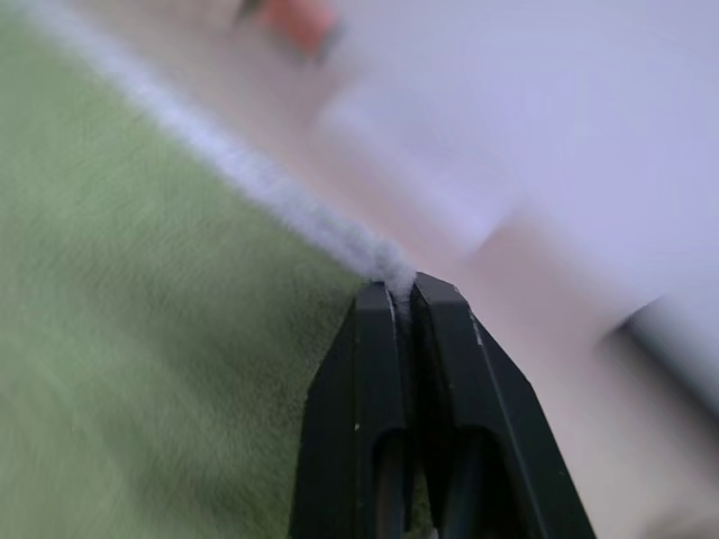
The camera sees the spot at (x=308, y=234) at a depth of 10 centimeters.
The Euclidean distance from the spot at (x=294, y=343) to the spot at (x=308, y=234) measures 2 centimeters.
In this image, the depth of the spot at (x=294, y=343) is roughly 9 centimeters.
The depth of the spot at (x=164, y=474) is 9 centimeters.
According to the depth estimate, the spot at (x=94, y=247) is 10 centimeters from the camera.
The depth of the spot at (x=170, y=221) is 10 centimeters.
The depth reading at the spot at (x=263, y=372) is 9 centimeters.
